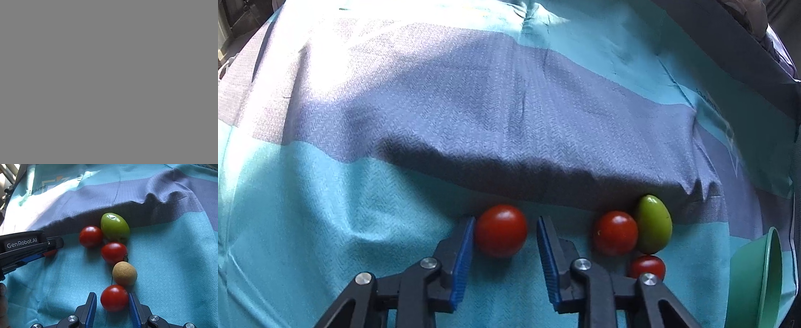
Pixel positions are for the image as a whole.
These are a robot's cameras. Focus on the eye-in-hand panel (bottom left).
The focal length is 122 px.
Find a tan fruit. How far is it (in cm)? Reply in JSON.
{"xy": [124, 273], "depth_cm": 11.9}
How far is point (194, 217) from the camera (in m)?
0.109
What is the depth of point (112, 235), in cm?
14.3
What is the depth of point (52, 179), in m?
0.332
